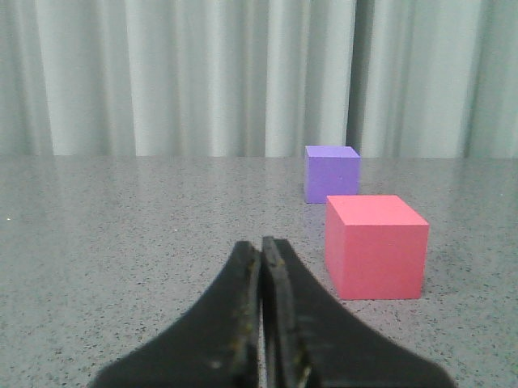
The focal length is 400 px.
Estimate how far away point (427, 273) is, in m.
0.333
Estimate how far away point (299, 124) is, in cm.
71.4
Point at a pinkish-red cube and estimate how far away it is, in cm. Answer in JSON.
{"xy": [376, 236], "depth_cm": 28.1}
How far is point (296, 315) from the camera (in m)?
0.076
